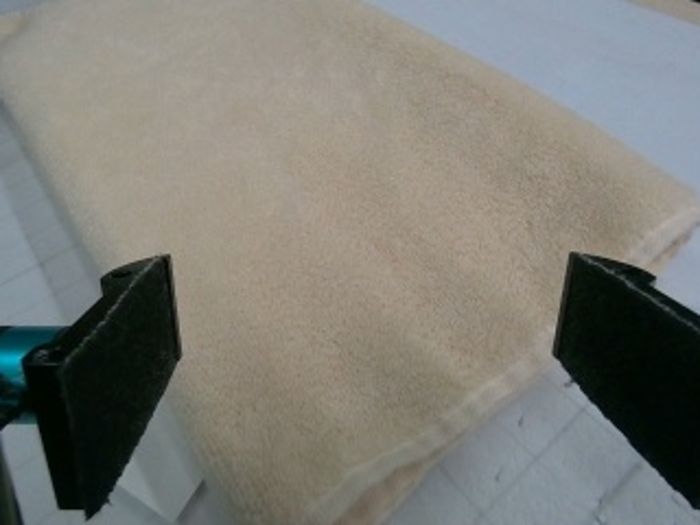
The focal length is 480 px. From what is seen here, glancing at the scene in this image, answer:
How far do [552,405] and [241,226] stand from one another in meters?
0.118

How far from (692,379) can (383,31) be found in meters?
0.212

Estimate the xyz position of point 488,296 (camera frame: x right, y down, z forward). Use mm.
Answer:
(43, 11, 151)

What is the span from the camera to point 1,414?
0.200 feet

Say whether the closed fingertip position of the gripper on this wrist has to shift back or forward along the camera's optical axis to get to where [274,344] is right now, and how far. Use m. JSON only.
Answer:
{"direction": "forward", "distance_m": 0.024}

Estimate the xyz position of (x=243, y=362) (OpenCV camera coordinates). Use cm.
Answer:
(-3.0, 2.8, 13.2)

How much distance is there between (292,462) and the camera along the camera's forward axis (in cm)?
11.7

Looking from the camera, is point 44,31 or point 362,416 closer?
point 362,416

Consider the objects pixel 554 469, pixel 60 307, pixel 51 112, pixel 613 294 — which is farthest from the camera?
pixel 51 112

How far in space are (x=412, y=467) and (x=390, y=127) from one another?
131mm

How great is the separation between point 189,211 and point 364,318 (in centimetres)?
7.4

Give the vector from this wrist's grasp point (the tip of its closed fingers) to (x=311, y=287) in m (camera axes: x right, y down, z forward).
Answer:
(-0.013, 0.002, 0.037)

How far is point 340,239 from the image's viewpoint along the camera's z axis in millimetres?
164

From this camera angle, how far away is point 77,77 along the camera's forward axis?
226mm

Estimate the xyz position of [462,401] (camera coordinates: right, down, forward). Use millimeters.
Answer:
(30, 38, 131)

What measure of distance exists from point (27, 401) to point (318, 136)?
15.5 centimetres

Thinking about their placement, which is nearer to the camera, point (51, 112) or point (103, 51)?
point (51, 112)

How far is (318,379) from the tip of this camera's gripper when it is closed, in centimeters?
3.4

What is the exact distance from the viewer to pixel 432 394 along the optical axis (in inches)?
5.16

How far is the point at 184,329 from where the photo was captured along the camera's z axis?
0.450 ft

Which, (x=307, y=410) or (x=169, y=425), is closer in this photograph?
(x=307, y=410)

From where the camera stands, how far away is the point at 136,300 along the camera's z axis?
0.080m

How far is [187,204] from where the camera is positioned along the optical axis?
16.9 centimetres

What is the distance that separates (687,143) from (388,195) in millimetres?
162

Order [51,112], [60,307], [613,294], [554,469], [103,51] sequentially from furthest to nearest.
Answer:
[103,51] > [51,112] > [60,307] > [554,469] > [613,294]

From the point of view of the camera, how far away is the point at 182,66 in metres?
0.231

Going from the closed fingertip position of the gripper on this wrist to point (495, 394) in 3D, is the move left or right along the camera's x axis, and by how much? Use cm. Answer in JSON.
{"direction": "right", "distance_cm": 3.9}
